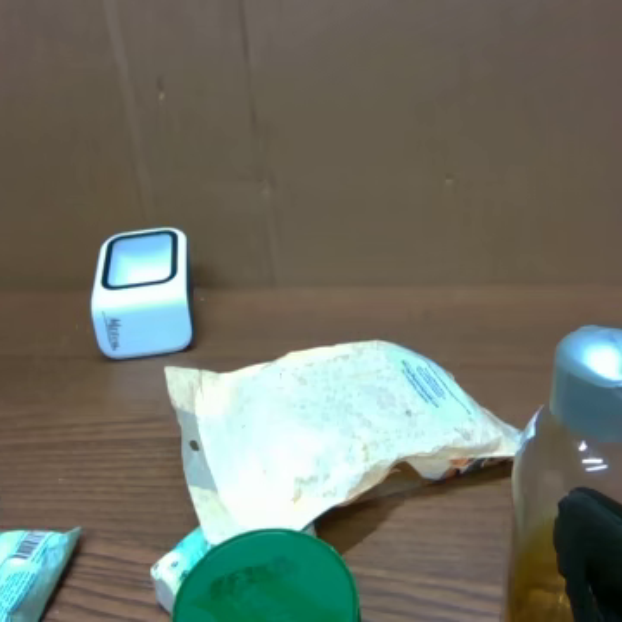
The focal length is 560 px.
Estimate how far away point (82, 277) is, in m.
0.714
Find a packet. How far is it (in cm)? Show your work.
Position in the image: (306, 424)
Opposite edges: (184, 457), (476, 404)
Size in pixels = √((476 - 184)² + (457 - 404)²) = 297 px
True size ≈ 18.9 cm
Distance = focal length · true size / size in pixels = 560 · 18.9 / 297 = 35.6 cm
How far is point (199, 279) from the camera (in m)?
0.677
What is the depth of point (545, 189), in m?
0.545
